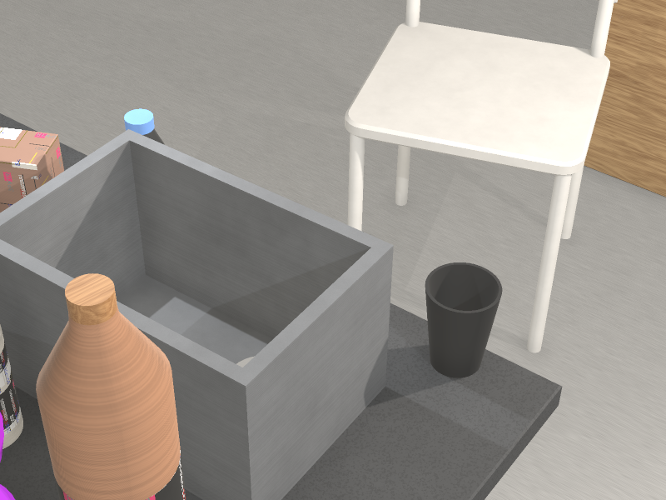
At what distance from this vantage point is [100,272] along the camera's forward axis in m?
1.115

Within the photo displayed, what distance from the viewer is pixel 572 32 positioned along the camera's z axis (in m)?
3.282

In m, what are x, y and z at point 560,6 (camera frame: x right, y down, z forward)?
(0.680, -0.727, 3.408)

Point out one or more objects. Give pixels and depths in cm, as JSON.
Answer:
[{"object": "bottle", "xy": [109, 404], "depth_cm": 71.2}]

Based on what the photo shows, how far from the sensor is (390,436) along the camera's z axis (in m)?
1.019

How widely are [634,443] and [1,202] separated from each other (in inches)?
51.59

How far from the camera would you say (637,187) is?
270.2 cm

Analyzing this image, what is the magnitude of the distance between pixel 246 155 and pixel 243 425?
196.4 centimetres

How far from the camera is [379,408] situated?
1045mm

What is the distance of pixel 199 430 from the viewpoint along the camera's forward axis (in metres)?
0.904

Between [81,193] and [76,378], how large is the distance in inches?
14.49

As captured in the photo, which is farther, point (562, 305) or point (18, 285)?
point (562, 305)

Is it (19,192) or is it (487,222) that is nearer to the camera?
(19,192)

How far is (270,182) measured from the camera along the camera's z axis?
2.700 metres

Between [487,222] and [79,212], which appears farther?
[487,222]

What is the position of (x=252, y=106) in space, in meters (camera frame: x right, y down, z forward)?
(-0.208, -0.372, 2.959)

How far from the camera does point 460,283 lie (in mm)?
1072

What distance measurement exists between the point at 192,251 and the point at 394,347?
217 millimetres
